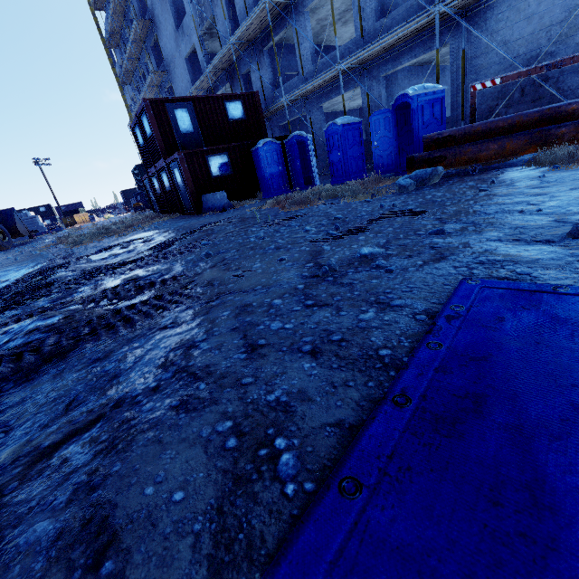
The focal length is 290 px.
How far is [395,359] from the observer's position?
137 cm

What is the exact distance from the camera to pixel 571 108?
596 cm

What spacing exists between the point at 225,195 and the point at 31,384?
10.1 m

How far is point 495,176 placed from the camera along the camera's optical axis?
566 centimetres

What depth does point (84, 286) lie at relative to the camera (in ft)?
15.7

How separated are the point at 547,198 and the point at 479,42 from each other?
9.38 m

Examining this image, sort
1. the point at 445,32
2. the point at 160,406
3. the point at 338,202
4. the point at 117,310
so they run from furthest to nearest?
1. the point at 445,32
2. the point at 338,202
3. the point at 117,310
4. the point at 160,406

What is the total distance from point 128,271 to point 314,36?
67.9 ft

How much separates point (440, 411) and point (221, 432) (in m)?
0.85

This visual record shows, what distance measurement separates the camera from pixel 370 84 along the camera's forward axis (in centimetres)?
1260

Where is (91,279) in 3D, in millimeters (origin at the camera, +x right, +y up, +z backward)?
(-3385, 178, -4957)

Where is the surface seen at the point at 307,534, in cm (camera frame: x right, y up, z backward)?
(5, -66, -78)

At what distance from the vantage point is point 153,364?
188 cm

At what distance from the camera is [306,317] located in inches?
76.8

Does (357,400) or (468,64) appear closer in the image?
(357,400)

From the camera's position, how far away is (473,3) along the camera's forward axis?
28.4 feet

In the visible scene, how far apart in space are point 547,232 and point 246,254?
3.21 m

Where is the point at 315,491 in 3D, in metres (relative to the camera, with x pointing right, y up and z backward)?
(0.08, -0.62, -0.89)

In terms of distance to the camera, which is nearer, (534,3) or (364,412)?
(364,412)

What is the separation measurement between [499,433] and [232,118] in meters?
17.7

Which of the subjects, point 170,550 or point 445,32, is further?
point 445,32

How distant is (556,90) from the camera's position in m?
8.24

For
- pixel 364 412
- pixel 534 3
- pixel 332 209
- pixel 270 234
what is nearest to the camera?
pixel 364 412
